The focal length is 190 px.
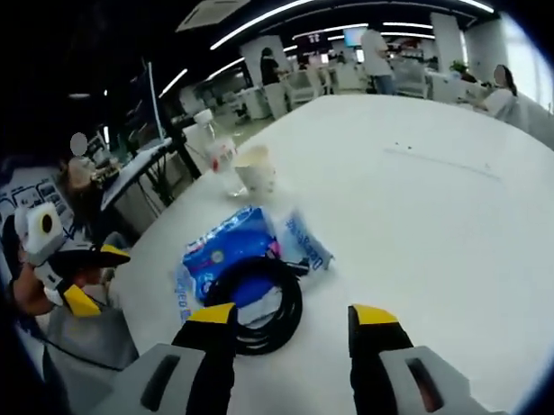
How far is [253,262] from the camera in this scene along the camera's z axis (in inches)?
8.09

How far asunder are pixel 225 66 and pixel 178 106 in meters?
1.576

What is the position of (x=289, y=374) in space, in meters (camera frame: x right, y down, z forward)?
(0.009, 0.156, 0.128)

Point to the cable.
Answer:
(261,302)

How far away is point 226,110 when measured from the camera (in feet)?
13.585

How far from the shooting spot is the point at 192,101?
160.47 inches

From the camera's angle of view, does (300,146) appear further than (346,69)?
No

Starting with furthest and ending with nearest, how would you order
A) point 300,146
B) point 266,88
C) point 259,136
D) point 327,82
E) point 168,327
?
1. point 266,88
2. point 327,82
3. point 259,136
4. point 300,146
5. point 168,327

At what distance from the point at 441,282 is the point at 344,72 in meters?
4.288

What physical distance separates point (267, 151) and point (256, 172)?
1.54 inches

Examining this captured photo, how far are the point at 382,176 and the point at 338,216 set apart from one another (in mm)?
118

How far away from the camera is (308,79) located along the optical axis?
2363mm

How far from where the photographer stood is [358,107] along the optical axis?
1.964 feet

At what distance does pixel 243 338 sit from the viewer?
0.158 meters

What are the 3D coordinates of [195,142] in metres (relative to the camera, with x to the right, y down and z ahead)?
(-0.814, -0.645, 1.692)

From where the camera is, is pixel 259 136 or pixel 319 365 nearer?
pixel 319 365

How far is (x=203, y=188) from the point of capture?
0.468m

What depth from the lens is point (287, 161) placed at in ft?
1.383

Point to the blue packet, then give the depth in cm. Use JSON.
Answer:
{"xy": [221, 262], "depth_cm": 23.4}

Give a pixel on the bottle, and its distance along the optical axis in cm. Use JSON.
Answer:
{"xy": [221, 158], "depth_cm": 32.1}
